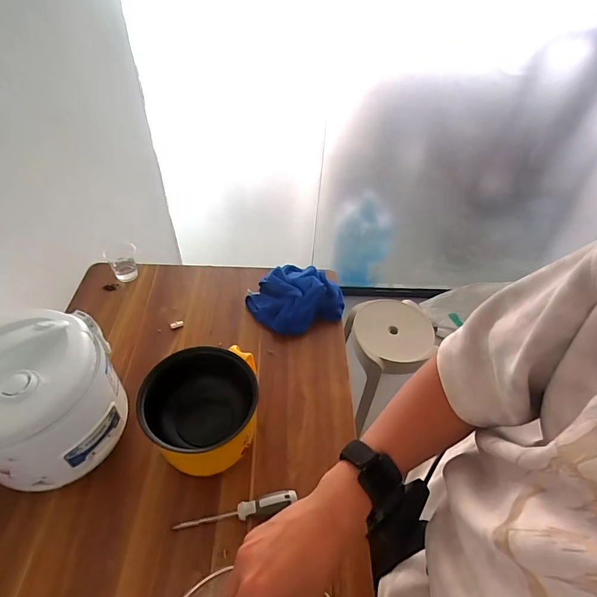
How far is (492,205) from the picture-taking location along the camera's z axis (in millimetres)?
1690

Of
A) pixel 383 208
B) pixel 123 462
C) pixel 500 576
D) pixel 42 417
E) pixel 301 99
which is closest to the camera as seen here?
pixel 500 576

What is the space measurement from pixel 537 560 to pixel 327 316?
0.635m

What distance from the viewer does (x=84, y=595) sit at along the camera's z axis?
51.8 cm

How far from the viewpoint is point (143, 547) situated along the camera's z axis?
0.557 meters

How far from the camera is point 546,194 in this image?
1.664 metres

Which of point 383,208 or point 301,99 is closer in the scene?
point 301,99

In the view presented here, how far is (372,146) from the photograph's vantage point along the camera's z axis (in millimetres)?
1368

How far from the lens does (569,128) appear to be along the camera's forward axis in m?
1.452

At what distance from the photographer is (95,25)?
3.630ft

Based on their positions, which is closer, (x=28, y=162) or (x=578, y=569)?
(x=578, y=569)

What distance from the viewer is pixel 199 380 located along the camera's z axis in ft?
2.126

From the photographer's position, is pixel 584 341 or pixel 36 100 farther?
pixel 36 100

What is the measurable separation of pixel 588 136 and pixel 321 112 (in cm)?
109.1

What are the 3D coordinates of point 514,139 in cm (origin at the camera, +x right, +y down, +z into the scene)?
(81.5, -59.9, 145.4)

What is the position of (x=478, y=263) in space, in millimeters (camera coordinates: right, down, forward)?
(894, -173, 1917)

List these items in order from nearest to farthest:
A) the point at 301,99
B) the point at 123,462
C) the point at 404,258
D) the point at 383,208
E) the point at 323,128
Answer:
the point at 123,462 → the point at 301,99 → the point at 323,128 → the point at 383,208 → the point at 404,258

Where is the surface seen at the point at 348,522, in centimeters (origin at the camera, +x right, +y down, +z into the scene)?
(4.2, 18.8, 32.4)

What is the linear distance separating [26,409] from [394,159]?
1366 mm

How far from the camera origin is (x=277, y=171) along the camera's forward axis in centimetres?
159.2

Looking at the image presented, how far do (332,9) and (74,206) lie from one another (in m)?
1.272

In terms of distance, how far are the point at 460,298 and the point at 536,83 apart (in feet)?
3.001

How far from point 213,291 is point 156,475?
16.87 inches
